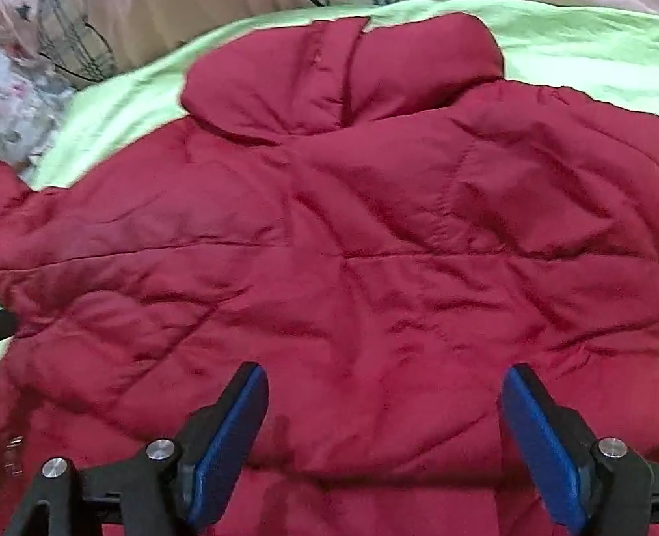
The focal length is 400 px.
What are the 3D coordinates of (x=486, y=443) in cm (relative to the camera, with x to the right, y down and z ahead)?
(5.0, 5.8, 11.5)

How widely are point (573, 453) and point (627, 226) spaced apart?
0.356ft

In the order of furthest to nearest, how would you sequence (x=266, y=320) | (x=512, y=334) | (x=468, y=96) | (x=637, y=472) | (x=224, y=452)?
(x=468, y=96), (x=266, y=320), (x=512, y=334), (x=224, y=452), (x=637, y=472)

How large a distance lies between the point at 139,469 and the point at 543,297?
5.48 inches

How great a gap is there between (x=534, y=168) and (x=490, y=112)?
0.034 meters

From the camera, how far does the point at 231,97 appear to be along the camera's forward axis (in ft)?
0.940

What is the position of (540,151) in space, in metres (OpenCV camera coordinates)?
(0.088, -0.050, 0.147)

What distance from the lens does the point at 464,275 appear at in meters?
0.148

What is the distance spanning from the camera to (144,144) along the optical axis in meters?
0.285

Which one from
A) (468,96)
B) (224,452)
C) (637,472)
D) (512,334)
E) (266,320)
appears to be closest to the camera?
(637,472)

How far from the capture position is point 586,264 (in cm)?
13.1

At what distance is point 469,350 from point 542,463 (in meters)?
0.064

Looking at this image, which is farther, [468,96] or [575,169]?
[468,96]

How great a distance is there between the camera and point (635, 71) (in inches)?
9.09

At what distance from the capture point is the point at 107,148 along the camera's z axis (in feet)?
1.312

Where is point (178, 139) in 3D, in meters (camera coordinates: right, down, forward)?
(-0.122, -0.099, 0.290)

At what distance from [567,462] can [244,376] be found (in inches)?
3.28

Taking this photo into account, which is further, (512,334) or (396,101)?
(396,101)

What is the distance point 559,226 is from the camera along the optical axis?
13.8 centimetres

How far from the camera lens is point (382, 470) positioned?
0.121 metres

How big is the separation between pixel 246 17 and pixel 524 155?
368 millimetres

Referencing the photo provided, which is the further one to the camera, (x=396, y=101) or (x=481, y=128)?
(x=396, y=101)

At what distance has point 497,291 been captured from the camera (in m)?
0.141
